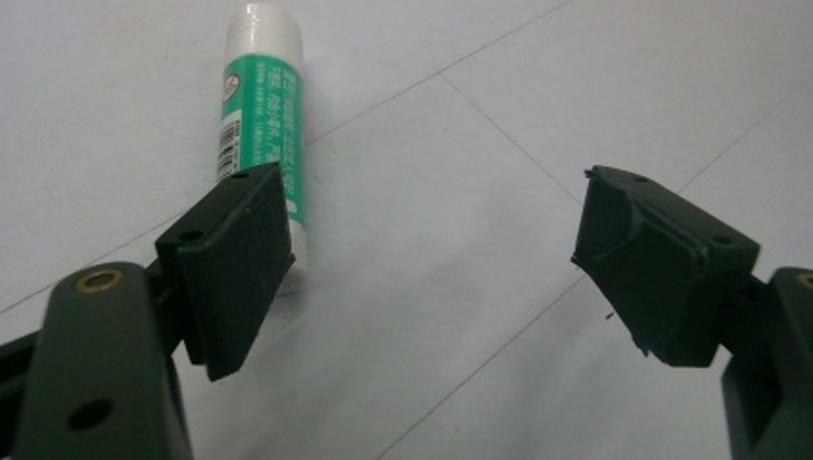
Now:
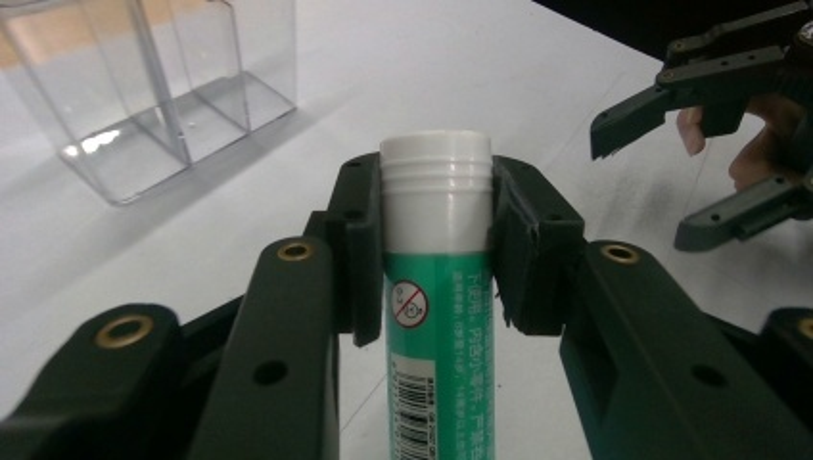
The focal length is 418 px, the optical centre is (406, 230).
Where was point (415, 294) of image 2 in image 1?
moved
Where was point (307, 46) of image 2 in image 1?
out of view
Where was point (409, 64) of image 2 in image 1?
out of view
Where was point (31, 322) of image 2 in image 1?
out of view
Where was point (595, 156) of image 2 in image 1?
moved
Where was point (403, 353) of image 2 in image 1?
moved
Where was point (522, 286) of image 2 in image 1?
on the gripper
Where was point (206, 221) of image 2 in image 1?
out of view
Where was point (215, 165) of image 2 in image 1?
out of view
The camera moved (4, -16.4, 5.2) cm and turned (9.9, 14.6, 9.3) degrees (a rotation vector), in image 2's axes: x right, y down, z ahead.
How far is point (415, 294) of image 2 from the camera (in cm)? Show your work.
Same point in image 1: it moved, so can't triangulate
Estimated depth ≈ 8.4 cm
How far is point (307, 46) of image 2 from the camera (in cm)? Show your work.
Same point in image 1: out of view, so can't triangulate
Estimated depth ≈ 33.2 cm
